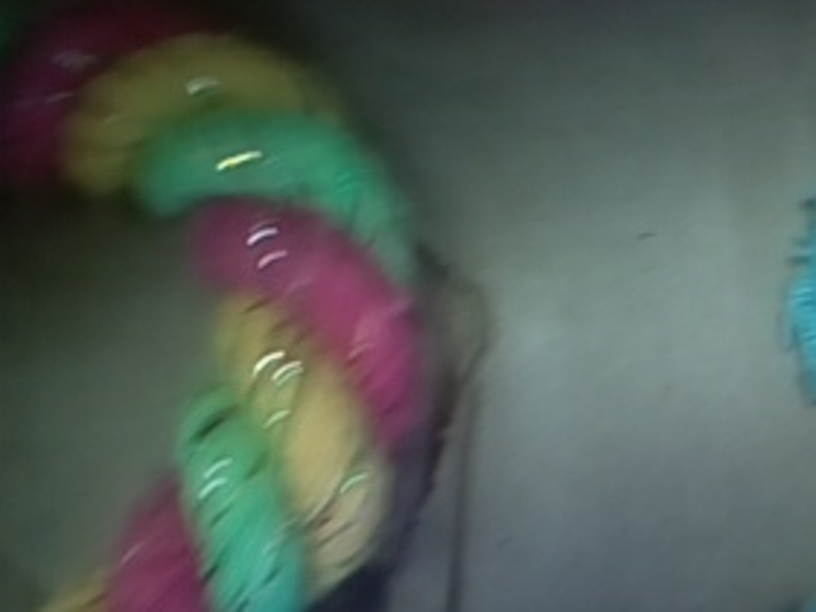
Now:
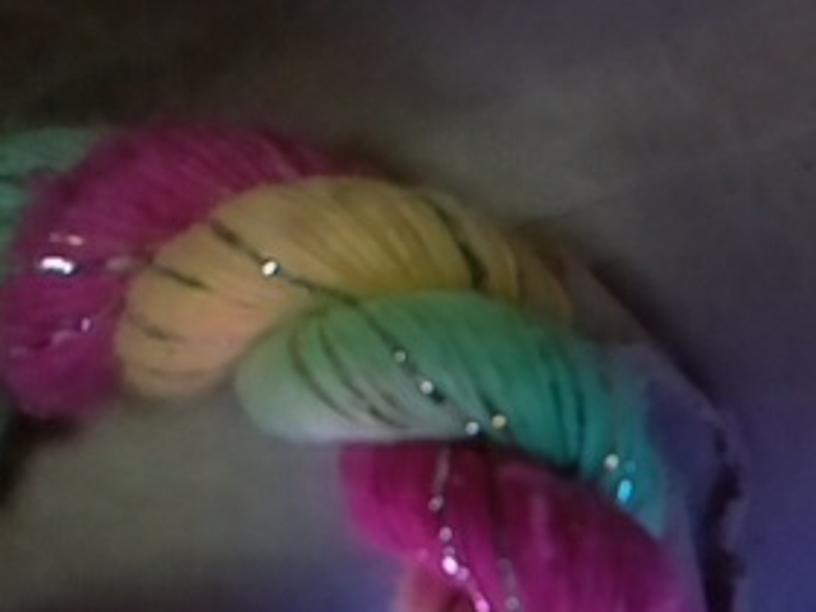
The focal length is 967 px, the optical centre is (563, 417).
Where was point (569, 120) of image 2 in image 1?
[405, 69]
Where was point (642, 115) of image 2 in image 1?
[454, 76]
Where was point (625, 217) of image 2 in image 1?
[431, 143]
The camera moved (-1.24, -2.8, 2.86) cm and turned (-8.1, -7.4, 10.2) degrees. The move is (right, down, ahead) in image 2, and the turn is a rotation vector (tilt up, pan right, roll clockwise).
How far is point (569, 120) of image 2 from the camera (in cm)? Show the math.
In image 1: (405, 69)
Lens distortion: small
Without the rotation = (405, 69) rotated by (8.1, 7.4, -10.2) degrees = (451, -62)
Parallax in y = -62 − 120 = -182 px
Pixels from centre = -62 − 417 = -479 px
Depth = (focal length × move down − pixels from centre × move ahead) / parallax = (967 × (-2.8) − (-479) × 2.86) / (-182) = (-2707.6 − (-1369.94)) / (-182) = -1337.66 / (-182) = 7.3 cm
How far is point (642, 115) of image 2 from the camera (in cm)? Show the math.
In image 1: (454, 76)
Lens distortion: small
Without the rotation = (454, 76) rotated by (8.1, 7.4, -10.2) degrees = (502, -66)
Parallax in y = -66 − 115 = -181 px
Pixels from centre = -66 − 417 = -483 px
Depth = (focal length × move down − pixels from centre × move ahead) / parallax = (967 × (-2.8) − (-483) × 2.86) / (-181) = (-2707.6 − (-1381.38)) / (-181) = -1326.22 / (-181) = 7.3 cm
